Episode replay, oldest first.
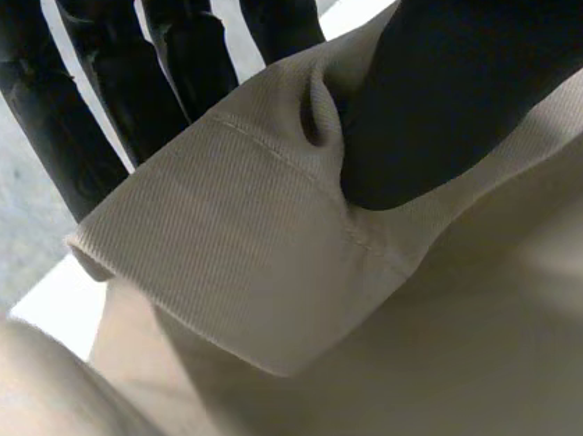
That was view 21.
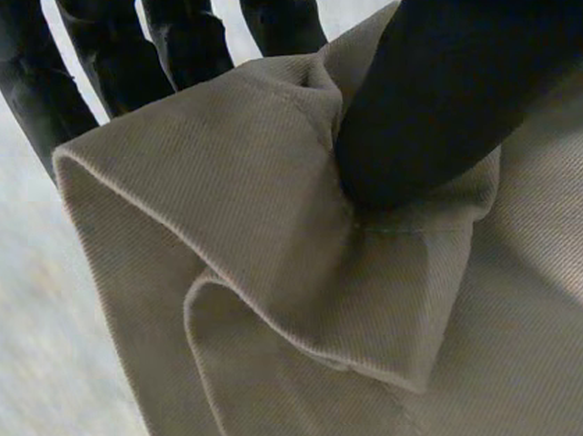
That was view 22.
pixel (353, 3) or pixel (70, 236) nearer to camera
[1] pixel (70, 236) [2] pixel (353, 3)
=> 1
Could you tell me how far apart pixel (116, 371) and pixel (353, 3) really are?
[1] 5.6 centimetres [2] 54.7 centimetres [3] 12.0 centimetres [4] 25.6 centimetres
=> 2
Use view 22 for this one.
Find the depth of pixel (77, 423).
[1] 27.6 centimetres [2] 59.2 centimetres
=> 2
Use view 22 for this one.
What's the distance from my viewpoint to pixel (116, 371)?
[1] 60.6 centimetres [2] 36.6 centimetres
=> 1
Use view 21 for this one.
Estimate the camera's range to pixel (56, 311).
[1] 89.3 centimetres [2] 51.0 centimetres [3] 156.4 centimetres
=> 2
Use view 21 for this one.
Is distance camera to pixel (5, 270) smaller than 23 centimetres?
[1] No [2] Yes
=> 1
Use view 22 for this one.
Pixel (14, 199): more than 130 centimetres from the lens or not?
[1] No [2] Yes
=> 1
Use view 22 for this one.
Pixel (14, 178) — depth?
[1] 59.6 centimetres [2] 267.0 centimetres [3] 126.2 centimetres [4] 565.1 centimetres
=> 1
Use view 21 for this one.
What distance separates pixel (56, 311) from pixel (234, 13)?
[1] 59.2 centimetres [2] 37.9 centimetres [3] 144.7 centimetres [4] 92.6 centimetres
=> 2
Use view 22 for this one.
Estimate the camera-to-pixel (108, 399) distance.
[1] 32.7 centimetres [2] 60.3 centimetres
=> 2
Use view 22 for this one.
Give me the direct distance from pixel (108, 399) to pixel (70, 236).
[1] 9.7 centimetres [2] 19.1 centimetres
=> 2
